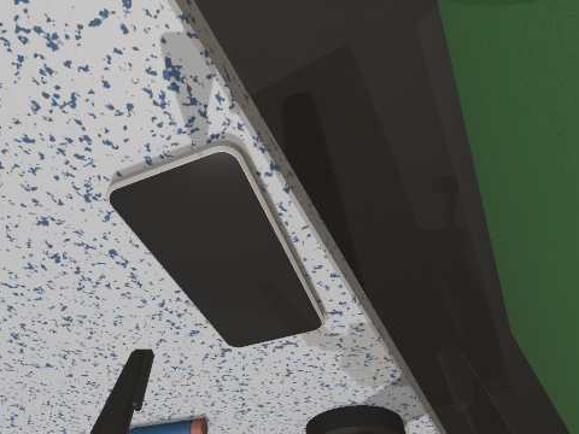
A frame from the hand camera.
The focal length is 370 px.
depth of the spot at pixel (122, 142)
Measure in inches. 6.3 inches
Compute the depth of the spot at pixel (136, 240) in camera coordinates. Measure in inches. 7.7 inches
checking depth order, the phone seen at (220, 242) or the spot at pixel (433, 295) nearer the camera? The phone seen at (220, 242)
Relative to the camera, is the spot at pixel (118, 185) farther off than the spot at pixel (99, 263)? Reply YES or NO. NO
